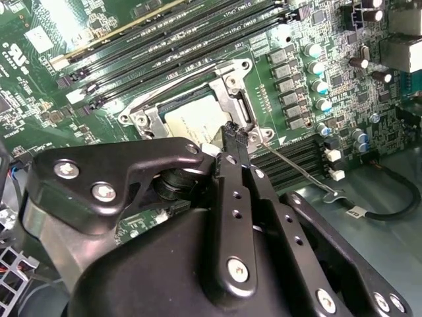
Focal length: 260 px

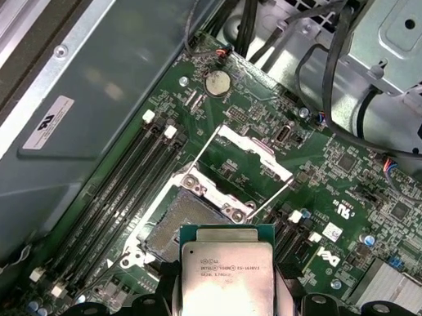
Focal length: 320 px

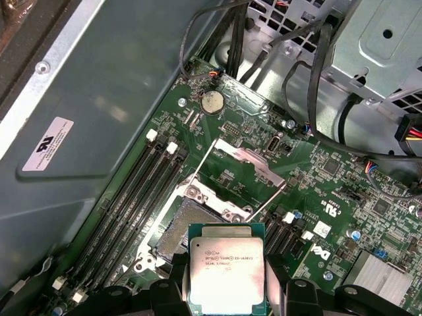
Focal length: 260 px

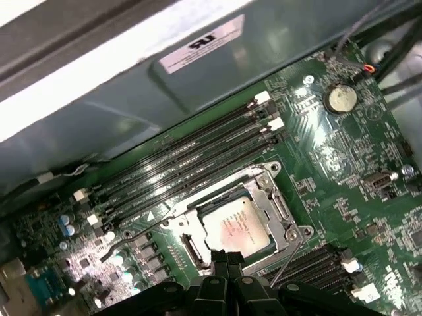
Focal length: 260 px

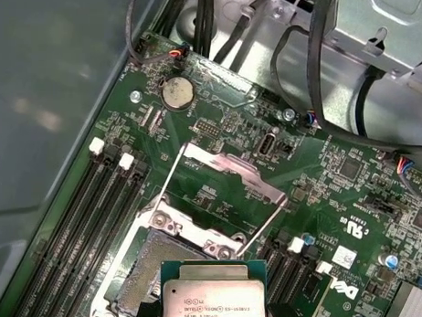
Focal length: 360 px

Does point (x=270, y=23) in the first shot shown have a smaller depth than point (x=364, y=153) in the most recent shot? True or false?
True
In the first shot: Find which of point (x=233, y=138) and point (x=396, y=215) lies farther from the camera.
point (x=396, y=215)
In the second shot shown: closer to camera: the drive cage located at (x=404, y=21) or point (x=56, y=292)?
drive cage located at (x=404, y=21)
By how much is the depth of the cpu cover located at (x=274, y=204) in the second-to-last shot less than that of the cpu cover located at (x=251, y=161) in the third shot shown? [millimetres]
43
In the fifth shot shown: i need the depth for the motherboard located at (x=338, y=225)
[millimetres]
238
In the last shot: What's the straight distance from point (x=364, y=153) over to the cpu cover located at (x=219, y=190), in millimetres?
99
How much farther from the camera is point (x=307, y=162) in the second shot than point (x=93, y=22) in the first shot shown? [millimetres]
103
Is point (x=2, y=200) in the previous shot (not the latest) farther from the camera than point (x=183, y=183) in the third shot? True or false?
False
